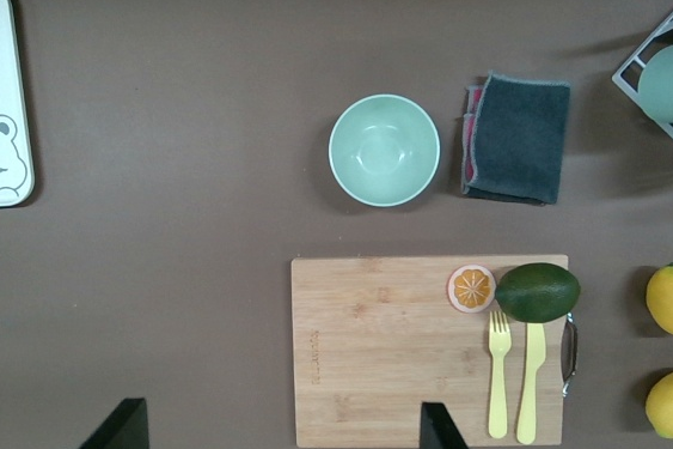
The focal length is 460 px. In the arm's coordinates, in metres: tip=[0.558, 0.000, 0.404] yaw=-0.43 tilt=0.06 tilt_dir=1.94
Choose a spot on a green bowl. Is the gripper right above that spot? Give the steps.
Green bowl: at (383, 143)
Going straight down, the gripper lands at: (322, 270)
Error right in the picture ≈ 0.074 m
Error up in the picture ≈ 0.148 m
Picture right, in the arm's axes = (cos(yaw), sin(yaw)) = (cos(-0.43), sin(-0.43)) = (0.909, -0.417)
Picture up, in the arm's axes = (-sin(yaw), cos(yaw)) = (0.417, 0.909)
Move = error right · picture right + error up · picture up = 0.074 · (0.909, -0.417) + 0.148 · (0.417, 0.909) = (0.129, 0.104) m
Goal = tip + move = (0.558, 0.000) + (0.129, 0.104) = (0.687, 0.104) m
Distance to move = √(0.129² + 0.104²) = 0.166 m
Lined up (within 0.02 m)? 0.166 ≥ 0.02, so no
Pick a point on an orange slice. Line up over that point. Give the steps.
Orange slice: at (471, 284)
Going straight down, the gripper lands at: (322, 270)
Error right in the picture ≈ 0.177 m
Error up in the picture ≈ -0.018 m
Picture right, in the arm's axes = (cos(yaw), sin(yaw)) = (cos(-0.43), sin(-0.43)) = (0.909, -0.417)
Picture up, in the arm's axes = (-sin(yaw), cos(yaw)) = (0.417, 0.909)
Move = error right · picture right + error up · picture up = 0.177 · (0.909, -0.417) + (-0.018) · (0.417, 0.909) = (0.153, -0.090) m
Goal = tip + move = (0.558, 0.000) + (0.153, -0.090) = (0.711, -0.090) m
Distance to move = √(0.153² + (-0.090)²) = 0.178 m
Lined up before moving (within 0.02 m)? 0.178 ≥ 0.02, so no
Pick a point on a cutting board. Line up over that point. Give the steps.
Cutting board: at (383, 343)
Going straight down, the gripper lands at: (322, 270)
Error right in the picture ≈ 0.072 m
Error up in the picture ≈ -0.090 m
Picture right, in the arm's axes = (cos(yaw), sin(yaw)) = (cos(-0.43), sin(-0.43)) = (0.909, -0.417)
Picture up, in the arm's axes = (-sin(yaw), cos(yaw)) = (0.417, 0.909)
Move = error right · picture right + error up · picture up = 0.072 · (0.909, -0.417) + (-0.090) · (0.417, 0.909) = (0.028, -0.112) m
Goal = tip + move = (0.558, 0.000) + (0.028, -0.112) = (0.586, -0.112) m
Distance to move = √(0.028² + (-0.112)²) = 0.115 m
Lined up before moving (within 0.02 m)? 0.115 ≥ 0.02, so no
